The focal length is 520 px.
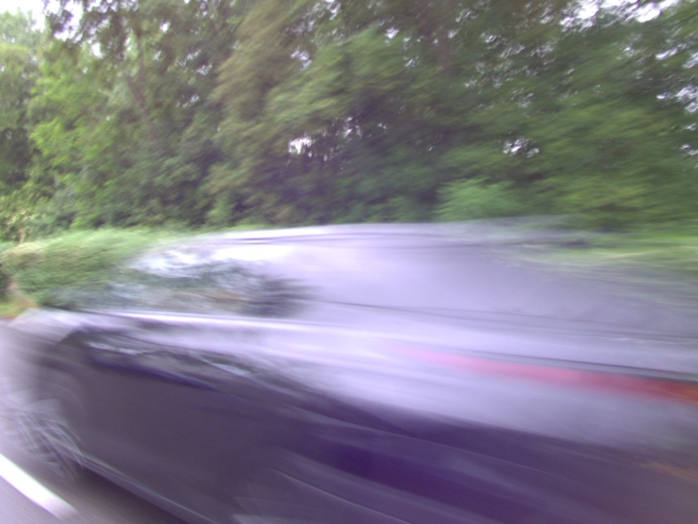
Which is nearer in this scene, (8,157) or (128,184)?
(128,184)

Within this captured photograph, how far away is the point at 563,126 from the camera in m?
14.9

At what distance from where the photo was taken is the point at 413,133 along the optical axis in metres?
14.7

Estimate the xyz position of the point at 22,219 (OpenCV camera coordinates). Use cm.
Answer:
(-1811, -227, 2766)

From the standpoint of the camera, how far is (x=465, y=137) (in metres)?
14.8

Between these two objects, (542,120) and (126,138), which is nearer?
(542,120)

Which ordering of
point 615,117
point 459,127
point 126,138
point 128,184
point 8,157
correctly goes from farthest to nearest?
point 8,157
point 128,184
point 126,138
point 459,127
point 615,117

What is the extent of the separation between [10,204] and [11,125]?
622cm

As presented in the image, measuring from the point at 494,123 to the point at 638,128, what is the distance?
3.16 meters

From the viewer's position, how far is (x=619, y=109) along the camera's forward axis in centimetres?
1236

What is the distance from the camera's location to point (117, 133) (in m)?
24.1

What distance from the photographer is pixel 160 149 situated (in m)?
21.0

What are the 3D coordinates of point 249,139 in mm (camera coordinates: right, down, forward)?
(-3065, -3641, 15700)

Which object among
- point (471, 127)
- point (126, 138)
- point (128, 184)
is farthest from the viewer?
point (128, 184)

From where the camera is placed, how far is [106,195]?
22771 millimetres

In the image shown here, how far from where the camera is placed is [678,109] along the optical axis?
14.9m

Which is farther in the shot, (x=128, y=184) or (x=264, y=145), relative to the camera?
(x=128, y=184)

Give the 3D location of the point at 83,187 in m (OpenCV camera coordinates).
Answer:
(-11.18, -3.02, 21.13)

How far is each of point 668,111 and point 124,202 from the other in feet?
63.5

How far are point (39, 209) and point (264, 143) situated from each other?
16.0 meters

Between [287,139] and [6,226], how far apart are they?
71.8ft

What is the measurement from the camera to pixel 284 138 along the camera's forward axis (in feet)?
50.3

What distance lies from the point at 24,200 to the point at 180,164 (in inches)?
642
